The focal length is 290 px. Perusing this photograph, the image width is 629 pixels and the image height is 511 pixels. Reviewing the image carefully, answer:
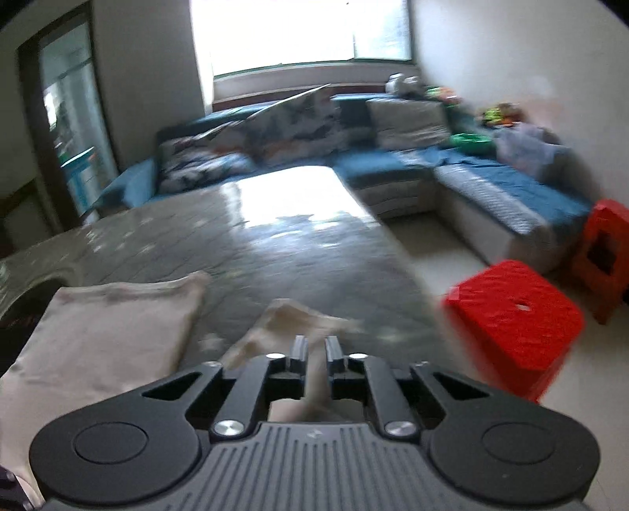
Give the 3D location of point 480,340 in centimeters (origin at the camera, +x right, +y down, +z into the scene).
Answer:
(30.9, 12.6, 47.1)

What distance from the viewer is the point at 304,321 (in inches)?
9.26

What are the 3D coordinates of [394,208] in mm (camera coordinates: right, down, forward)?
(445, -365, 1577)

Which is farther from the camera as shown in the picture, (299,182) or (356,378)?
(299,182)

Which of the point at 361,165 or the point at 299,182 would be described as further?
the point at 361,165

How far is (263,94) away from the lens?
6.669 feet

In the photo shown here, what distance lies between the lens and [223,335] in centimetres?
25.6

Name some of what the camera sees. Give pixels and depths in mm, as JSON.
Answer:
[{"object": "blue sofa", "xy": [491, 185], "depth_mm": 1197}, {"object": "loose sleeve", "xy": [291, 318], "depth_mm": 239}, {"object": "red stool", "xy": [515, 326], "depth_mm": 452}]

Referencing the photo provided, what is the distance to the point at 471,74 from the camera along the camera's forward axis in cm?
168.4

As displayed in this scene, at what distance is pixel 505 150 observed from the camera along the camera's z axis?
140.3 centimetres

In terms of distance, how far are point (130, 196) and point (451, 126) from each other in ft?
7.375

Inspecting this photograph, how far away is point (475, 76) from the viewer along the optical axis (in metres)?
1.653

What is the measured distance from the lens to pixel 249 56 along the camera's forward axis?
82.86 inches

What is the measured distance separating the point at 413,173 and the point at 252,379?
1.621 m

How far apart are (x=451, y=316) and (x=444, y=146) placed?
1.641 m

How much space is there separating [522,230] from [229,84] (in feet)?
8.094

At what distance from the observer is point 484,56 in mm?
1456

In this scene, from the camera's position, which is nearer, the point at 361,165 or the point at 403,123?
the point at 361,165
